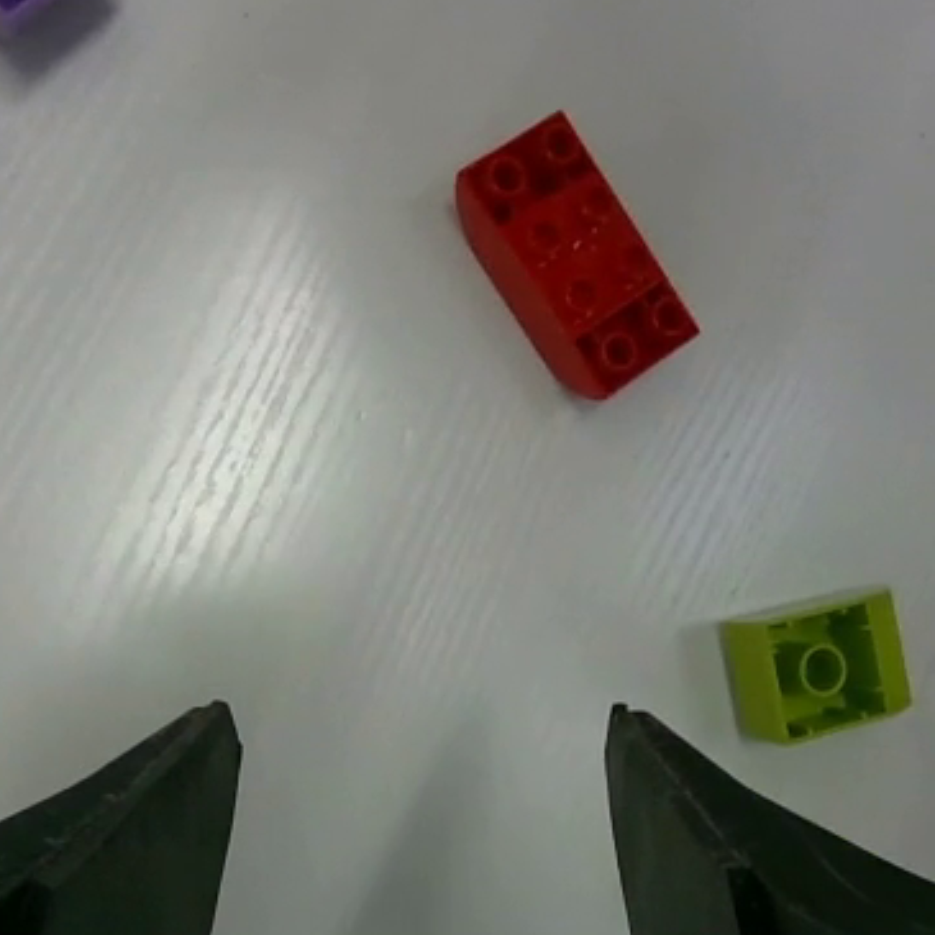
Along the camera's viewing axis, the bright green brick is 258 millimetres out.
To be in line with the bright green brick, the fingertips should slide 98 millimetres right.
